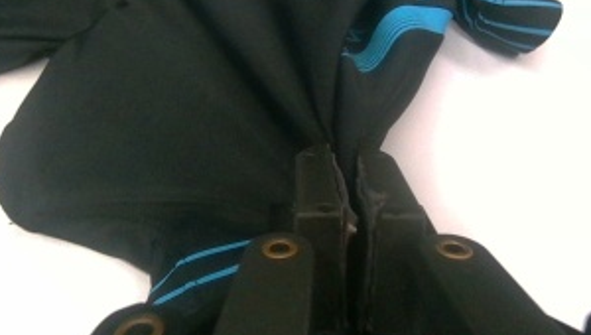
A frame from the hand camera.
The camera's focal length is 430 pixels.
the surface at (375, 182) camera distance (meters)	0.09
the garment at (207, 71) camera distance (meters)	0.16
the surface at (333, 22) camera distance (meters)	0.15
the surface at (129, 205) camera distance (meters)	0.13
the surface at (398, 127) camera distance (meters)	0.17
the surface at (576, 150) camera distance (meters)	0.17
